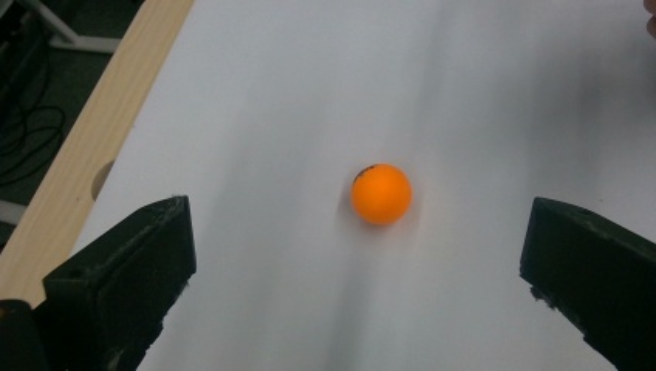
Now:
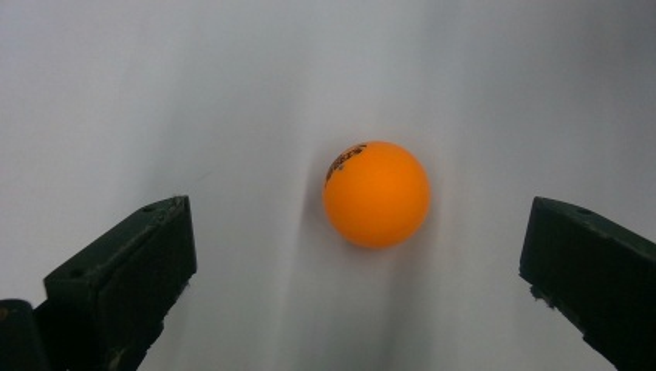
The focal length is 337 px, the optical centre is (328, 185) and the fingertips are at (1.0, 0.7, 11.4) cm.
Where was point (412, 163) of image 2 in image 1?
[402, 178]
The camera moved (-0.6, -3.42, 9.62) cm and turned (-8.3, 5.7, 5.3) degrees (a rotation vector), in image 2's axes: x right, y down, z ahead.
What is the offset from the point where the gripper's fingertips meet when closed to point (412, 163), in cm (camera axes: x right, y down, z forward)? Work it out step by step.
Same point in image 1: (402, 178)
Lens distortion: small
Corrected for the turn = (402, 178) rotated by (8.3, -5.7, -5.3) degrees = (365, 124)
Disparity in x = 365 - 412 = -47 px
Pixels from centre = 365 - 328 = 37 px
Depth = (focal length * move right - pixels from centre * move ahead) / disparity = (337 * (-0.6) - 37 * 9.62) / (-47) = (-202.2 - 355.94) / (-47) = -558.14 / (-47) = 11.9 cm
Right of the camera = (x - centre x) * depth / focal length = (412 - 328) * 11.9 / 337 = 3.0 cm
Down from the camera = (y - centre y) * depth / focal length = (163 - 185) * 11.9 / 337 = -0.8 cm
Offset = (right, down, depth) - fingertips = (3.0, -0.8, 11.9) - (1.0, 0.7, 11.4) = (2.0, -1.5, 0.5) cm
Between the fingers? maybe
